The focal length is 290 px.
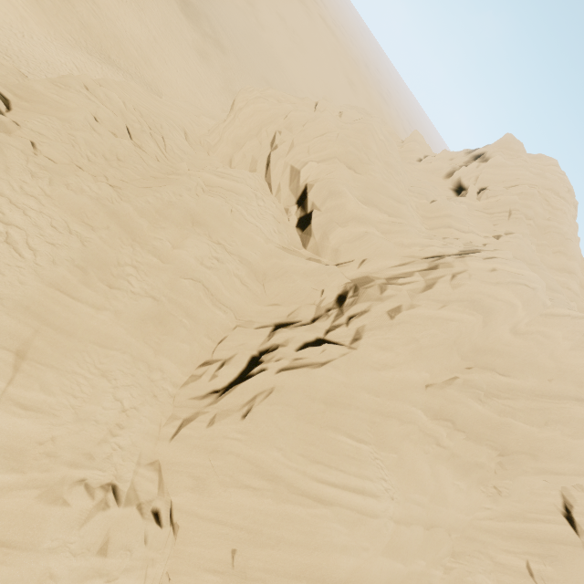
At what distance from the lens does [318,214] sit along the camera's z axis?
51.6ft

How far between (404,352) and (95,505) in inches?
458

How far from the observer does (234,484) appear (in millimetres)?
9984

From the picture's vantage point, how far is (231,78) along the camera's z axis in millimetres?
48875

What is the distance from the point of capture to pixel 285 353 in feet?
41.1

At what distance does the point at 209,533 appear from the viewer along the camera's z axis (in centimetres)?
1036

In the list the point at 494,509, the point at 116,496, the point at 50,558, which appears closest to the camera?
the point at 50,558

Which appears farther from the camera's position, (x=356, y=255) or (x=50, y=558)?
(x=356, y=255)

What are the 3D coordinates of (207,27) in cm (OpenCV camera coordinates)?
(-1401, -4385, 4847)

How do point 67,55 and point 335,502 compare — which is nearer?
point 335,502

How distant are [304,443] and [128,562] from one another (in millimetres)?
6260

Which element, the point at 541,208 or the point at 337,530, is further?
the point at 541,208

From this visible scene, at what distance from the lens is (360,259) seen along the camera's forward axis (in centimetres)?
1553

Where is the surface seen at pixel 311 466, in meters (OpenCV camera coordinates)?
(0.70, 6.21, 10.38)

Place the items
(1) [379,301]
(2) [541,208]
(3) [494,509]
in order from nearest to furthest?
1. (1) [379,301]
2. (3) [494,509]
3. (2) [541,208]

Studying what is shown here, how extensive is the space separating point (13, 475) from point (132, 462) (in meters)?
3.11

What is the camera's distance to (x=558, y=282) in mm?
17578

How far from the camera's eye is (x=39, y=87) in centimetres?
1327

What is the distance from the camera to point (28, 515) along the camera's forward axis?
26.2 feet

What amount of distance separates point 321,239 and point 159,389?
1090cm

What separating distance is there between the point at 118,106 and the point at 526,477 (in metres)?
28.5

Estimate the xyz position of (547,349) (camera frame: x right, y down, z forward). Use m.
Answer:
(11.72, 2.62, 13.41)

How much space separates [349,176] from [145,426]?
14725 millimetres
